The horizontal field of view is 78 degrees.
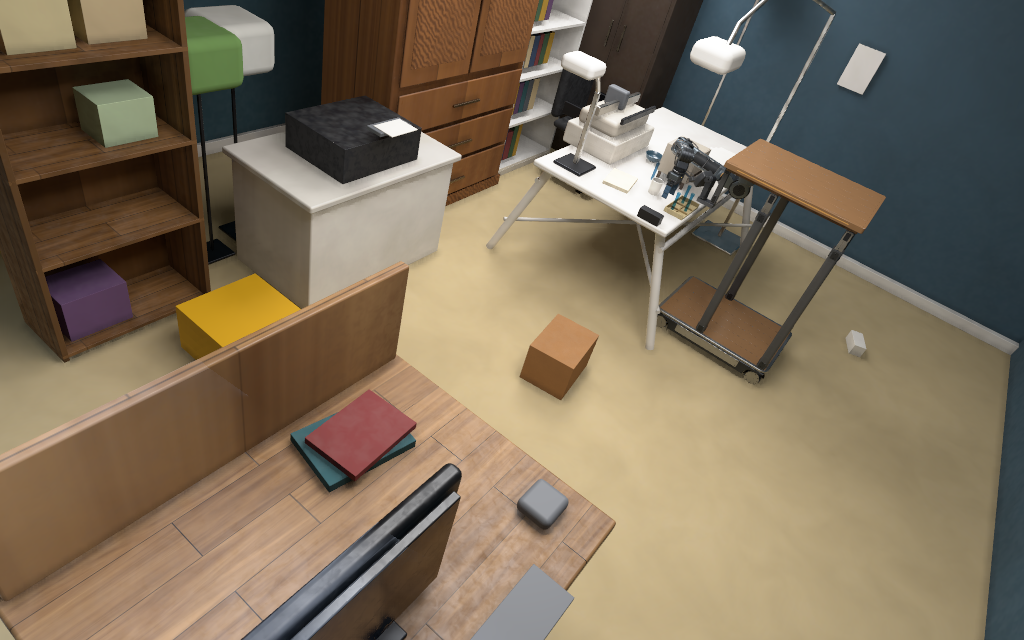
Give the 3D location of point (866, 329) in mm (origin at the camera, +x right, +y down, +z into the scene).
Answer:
(2584, 69, 4628)

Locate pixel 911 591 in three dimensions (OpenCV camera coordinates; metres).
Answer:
(1.854, 1.260, 2.947)

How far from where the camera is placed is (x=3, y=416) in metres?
2.583

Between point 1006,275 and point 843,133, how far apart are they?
1566 mm

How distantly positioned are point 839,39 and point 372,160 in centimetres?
366.0

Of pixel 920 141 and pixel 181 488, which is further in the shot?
pixel 920 141

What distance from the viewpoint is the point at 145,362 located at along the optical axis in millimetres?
2948

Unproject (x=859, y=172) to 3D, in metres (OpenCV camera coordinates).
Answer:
(2.717, -1.153, 4.964)

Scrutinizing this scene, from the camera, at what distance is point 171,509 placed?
1.654 meters

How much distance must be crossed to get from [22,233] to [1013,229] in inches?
230.28

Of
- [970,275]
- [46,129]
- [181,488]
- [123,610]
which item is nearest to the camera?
[123,610]

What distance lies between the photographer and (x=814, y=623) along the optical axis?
2706 mm

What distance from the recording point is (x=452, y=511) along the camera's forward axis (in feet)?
4.612

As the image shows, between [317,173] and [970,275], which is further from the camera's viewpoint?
[970,275]

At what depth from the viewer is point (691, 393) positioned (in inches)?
143.82

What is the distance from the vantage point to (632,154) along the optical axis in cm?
414.6

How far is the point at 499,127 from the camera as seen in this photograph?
15.018ft

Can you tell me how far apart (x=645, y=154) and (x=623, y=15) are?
1.441m

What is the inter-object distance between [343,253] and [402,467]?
5.792 ft

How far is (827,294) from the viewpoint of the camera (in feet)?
16.043

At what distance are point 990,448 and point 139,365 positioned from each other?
4.787 m

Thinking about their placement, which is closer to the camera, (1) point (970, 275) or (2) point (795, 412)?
(2) point (795, 412)

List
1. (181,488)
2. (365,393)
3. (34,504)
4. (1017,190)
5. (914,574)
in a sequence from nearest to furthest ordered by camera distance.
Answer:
1. (34,504)
2. (181,488)
3. (365,393)
4. (914,574)
5. (1017,190)
